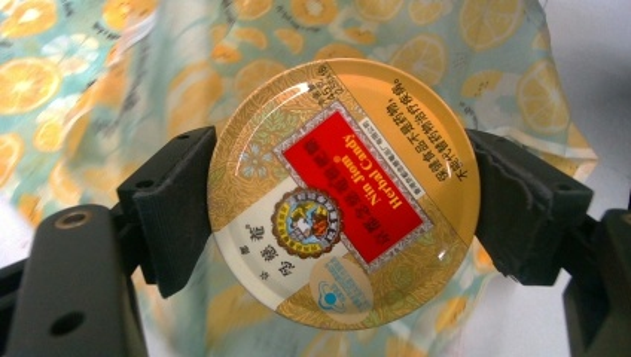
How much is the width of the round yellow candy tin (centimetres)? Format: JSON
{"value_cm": 6.4}
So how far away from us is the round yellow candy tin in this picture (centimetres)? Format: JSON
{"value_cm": 7.5}
